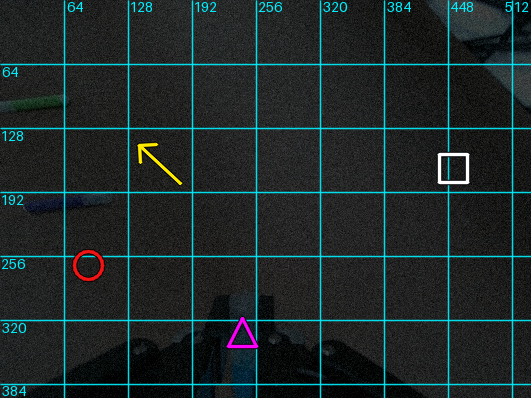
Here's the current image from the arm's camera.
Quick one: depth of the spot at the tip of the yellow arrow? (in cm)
43.7
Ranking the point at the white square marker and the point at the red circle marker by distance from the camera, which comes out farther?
point at the red circle marker
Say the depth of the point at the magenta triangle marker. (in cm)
14.6
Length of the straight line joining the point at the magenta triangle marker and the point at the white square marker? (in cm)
30.6
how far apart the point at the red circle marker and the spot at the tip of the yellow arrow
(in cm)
16.9
